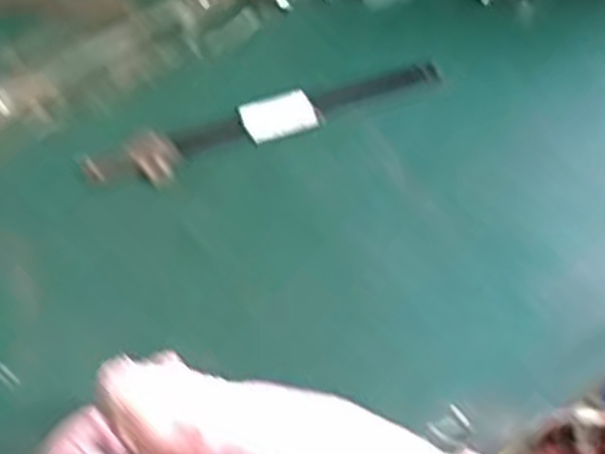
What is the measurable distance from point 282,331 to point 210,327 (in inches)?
1.22

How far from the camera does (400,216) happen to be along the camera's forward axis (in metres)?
0.44

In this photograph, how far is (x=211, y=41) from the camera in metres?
0.49

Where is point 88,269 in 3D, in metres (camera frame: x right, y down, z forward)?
(-0.093, 0.019, 0.418)

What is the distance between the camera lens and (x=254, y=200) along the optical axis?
442mm

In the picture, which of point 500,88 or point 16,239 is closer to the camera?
point 16,239

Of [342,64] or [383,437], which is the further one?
[342,64]

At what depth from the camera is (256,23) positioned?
0.49 metres

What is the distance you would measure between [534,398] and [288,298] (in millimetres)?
112

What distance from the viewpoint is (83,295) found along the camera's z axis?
0.41 m

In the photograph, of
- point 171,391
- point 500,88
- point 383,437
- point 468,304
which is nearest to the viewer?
point 171,391

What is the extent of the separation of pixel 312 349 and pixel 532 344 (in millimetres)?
92

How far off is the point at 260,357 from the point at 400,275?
7.3cm

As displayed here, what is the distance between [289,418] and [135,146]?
195 millimetres

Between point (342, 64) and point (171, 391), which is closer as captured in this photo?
point (171, 391)

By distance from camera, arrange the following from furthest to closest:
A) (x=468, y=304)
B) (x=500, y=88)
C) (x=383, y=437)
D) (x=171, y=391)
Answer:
(x=500, y=88), (x=468, y=304), (x=383, y=437), (x=171, y=391)

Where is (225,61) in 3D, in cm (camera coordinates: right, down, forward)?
(-3.8, -8.1, 48.0)

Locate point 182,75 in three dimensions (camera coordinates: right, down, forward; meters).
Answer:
(-0.059, -0.074, 0.475)

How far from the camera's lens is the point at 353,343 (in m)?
0.41

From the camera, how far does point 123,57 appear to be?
477 millimetres

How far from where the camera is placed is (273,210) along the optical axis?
44.1cm

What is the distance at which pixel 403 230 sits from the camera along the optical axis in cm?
43.7

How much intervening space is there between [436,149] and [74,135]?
0.17m
